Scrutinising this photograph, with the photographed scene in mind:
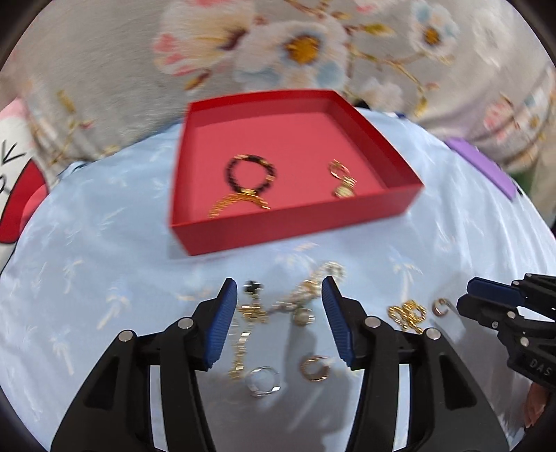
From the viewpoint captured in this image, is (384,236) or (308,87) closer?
(384,236)

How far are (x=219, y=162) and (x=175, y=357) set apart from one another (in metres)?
0.240

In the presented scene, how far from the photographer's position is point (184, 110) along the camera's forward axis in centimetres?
34.4

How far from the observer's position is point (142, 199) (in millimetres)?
233

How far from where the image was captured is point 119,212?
0.708 ft

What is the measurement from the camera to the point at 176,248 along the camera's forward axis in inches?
7.35

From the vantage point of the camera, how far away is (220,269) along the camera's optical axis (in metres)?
0.173

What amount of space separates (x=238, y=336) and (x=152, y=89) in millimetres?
412

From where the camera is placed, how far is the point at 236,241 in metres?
0.177

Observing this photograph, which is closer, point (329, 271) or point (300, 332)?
point (300, 332)

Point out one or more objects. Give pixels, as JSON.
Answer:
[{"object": "pearl strand", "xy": [312, 288]}, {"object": "silver ring", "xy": [262, 380]}]

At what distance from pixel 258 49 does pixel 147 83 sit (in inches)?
8.18

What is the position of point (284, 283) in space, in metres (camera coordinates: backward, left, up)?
(-0.165, -0.005, -0.046)

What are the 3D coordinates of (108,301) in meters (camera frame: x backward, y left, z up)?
(-0.141, 0.155, -0.070)

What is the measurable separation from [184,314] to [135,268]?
0.073 m

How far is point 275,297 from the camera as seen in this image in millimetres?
156

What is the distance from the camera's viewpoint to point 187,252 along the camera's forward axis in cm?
17.5

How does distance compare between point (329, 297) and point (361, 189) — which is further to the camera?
point (361, 189)
